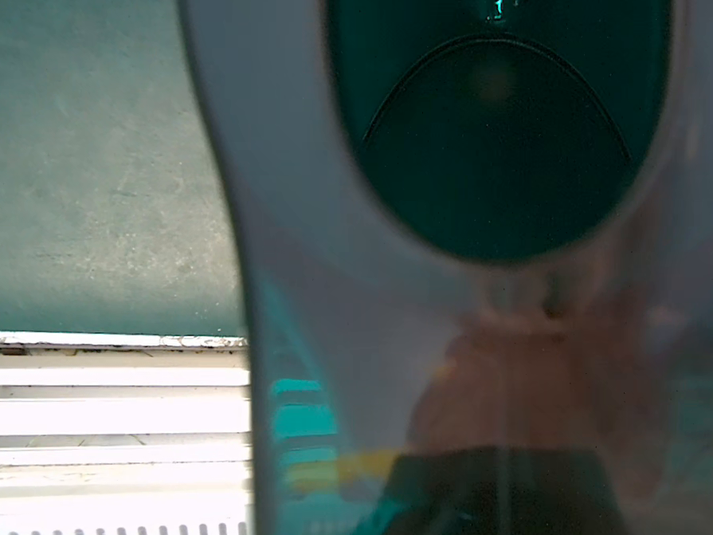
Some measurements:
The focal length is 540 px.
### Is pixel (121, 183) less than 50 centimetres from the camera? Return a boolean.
true

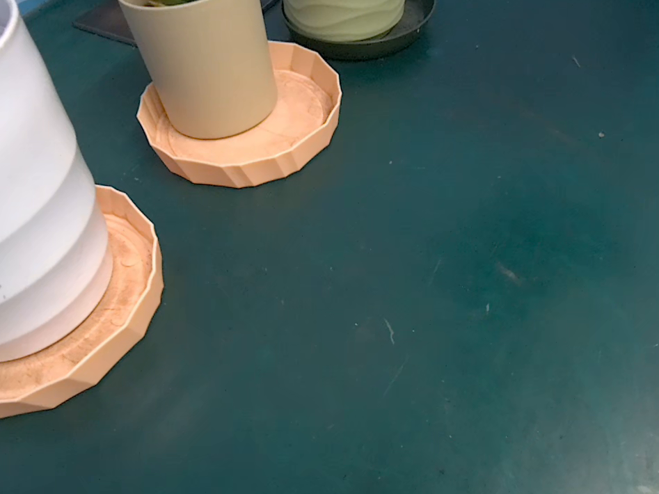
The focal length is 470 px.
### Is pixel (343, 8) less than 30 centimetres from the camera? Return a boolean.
false

